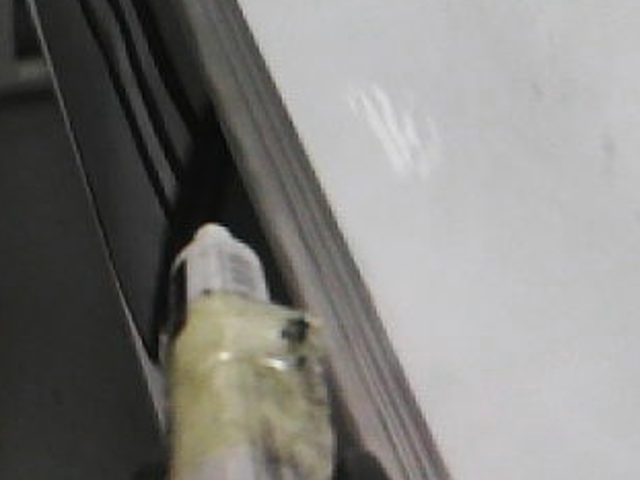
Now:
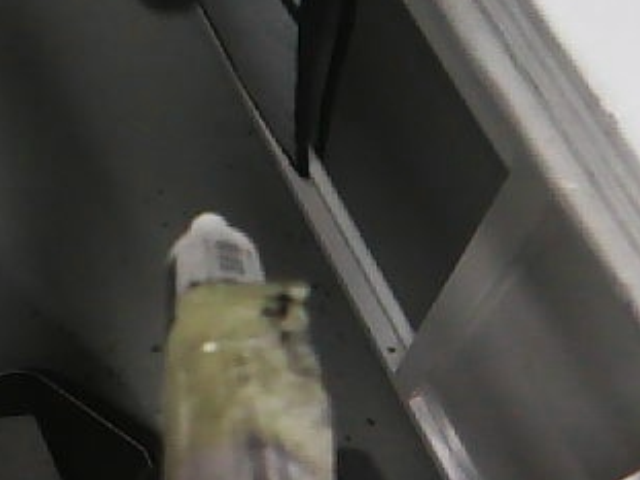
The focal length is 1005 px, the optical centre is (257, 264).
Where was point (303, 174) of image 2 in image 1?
[153, 357]
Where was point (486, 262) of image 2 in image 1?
hidden
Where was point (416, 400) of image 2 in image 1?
out of view
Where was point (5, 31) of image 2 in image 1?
out of view
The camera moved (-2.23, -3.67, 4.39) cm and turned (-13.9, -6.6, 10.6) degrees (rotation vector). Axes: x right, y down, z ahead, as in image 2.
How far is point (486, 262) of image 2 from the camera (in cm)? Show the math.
Same point in image 1: hidden, so can't triangulate
Depth by eye ≈ 43.0 cm
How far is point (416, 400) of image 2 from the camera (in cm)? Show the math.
Same point in image 1: out of view, so can't triangulate
Depth by eye ≈ 63.3 cm
